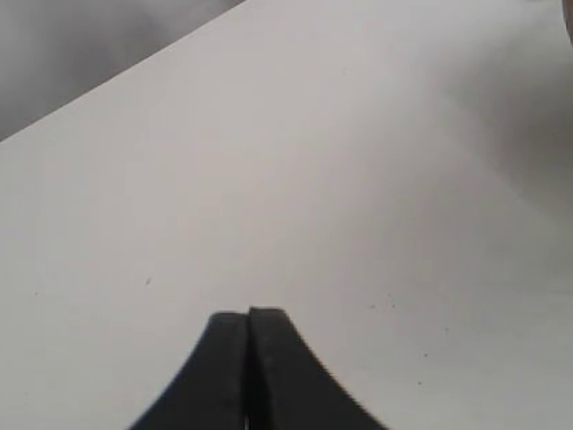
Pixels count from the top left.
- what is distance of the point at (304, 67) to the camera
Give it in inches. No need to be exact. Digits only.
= 20
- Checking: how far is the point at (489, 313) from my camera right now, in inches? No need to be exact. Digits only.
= 12
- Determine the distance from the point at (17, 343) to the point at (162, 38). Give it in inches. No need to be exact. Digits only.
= 15
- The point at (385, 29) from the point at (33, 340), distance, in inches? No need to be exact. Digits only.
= 13
